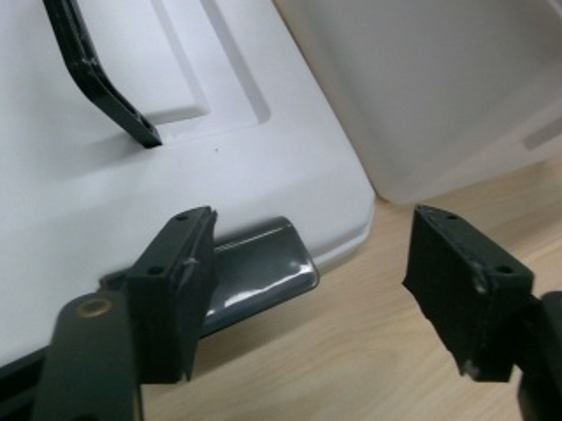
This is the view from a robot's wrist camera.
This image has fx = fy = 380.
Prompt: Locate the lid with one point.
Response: (36,202)

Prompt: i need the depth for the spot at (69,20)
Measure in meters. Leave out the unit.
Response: 0.108

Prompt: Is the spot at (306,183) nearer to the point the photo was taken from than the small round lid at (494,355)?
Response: not in the image

